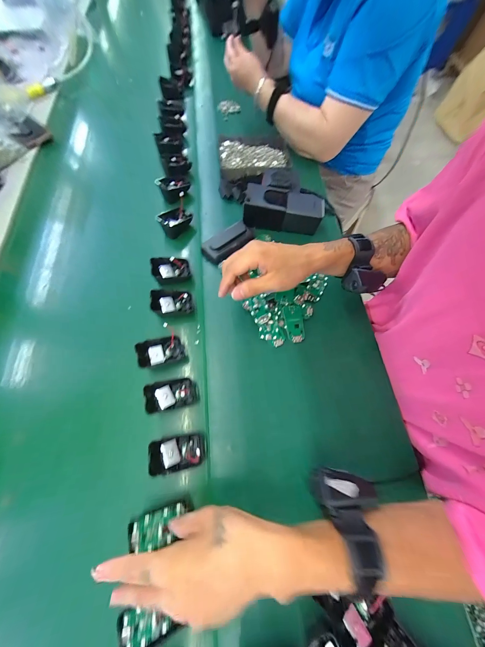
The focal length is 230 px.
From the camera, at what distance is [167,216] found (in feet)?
1.548

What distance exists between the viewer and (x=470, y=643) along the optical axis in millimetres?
251

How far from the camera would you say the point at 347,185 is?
692mm

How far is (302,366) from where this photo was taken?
42.9 cm

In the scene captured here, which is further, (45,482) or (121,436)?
(121,436)

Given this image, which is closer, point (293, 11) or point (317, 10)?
point (317, 10)

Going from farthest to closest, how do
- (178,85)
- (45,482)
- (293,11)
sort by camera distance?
(178,85) → (293,11) → (45,482)

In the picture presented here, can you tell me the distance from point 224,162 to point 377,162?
487 millimetres

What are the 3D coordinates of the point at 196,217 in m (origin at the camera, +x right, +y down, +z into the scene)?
(-0.098, -0.227, 0.486)

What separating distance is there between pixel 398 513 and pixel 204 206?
59.2cm

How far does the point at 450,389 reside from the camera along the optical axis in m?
0.246

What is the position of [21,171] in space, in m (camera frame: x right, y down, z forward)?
(-0.550, -0.380, 0.567)

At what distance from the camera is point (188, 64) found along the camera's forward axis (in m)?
0.767

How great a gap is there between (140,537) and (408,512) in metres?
0.303

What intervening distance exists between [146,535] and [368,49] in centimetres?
89.8

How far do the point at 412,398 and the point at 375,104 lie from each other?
2.046 feet

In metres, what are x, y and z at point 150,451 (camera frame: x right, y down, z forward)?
(-0.119, 0.166, 0.295)

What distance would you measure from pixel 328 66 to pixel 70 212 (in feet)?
2.726

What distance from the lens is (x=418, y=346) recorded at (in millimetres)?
282

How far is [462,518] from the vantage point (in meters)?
0.213

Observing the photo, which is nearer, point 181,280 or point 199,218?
point 181,280

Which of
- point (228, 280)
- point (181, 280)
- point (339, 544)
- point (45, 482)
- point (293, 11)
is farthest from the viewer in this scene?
point (293, 11)

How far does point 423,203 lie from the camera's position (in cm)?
31.2
